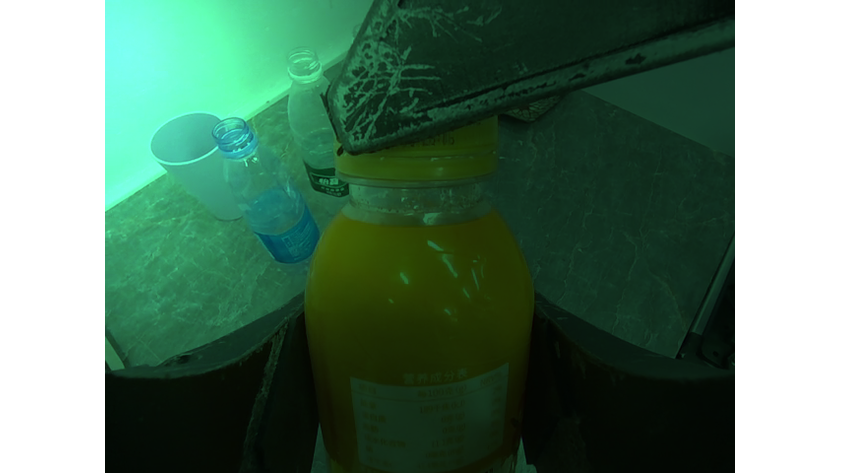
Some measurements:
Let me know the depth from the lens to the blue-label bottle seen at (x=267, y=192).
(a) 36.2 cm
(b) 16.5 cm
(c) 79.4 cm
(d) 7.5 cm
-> a
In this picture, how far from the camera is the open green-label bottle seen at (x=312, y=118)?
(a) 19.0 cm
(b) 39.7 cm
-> b
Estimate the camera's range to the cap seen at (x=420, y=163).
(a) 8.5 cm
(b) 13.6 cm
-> a
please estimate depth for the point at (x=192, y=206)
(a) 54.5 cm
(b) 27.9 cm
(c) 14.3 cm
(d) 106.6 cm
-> a
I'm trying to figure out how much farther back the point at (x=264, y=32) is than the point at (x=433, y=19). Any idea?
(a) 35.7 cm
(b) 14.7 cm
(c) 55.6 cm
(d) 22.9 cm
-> c
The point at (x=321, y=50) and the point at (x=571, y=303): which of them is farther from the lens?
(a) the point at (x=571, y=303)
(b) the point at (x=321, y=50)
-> b
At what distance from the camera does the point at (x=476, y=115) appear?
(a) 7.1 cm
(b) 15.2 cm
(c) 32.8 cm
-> a
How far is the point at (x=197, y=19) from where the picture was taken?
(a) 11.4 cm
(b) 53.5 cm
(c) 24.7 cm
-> b
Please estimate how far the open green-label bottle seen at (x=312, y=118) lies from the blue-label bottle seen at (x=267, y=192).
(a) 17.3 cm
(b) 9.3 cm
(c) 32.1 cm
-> b
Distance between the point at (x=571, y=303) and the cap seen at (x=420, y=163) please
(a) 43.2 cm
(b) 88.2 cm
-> a
